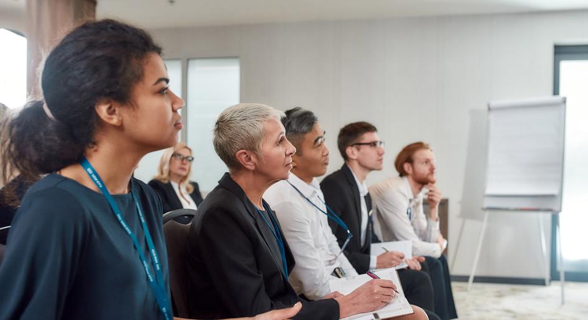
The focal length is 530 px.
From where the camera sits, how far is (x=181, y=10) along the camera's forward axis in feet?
18.4

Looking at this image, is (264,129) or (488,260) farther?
(488,260)

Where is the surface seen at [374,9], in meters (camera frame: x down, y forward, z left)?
(-1.56, 5.50, -0.84)

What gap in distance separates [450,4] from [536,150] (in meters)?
1.66

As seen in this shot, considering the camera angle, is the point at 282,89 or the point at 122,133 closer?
the point at 122,133

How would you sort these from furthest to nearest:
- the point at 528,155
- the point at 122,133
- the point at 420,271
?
the point at 528,155, the point at 420,271, the point at 122,133

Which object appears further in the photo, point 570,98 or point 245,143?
point 570,98

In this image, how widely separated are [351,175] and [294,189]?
0.92m

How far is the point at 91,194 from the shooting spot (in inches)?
37.6

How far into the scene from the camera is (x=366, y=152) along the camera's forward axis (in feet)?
10.4

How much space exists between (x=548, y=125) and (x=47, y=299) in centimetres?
503

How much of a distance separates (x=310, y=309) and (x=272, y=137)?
54 cm

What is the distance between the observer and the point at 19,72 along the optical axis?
4.98 meters

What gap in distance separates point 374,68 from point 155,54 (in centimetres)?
501

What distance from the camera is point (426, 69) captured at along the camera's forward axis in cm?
574

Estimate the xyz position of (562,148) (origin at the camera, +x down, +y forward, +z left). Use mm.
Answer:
(-109, 4902, -2484)

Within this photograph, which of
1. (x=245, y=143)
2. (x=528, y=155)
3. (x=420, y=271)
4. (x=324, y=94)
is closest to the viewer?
(x=245, y=143)

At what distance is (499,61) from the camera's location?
5602mm

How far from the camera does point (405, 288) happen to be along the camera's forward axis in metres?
2.79

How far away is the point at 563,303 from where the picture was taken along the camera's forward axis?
15.0 feet

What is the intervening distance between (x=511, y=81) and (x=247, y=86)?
9.38 feet

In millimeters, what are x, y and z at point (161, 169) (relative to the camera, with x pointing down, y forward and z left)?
(86, 4547, 1138)

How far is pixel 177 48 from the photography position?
6.23 metres
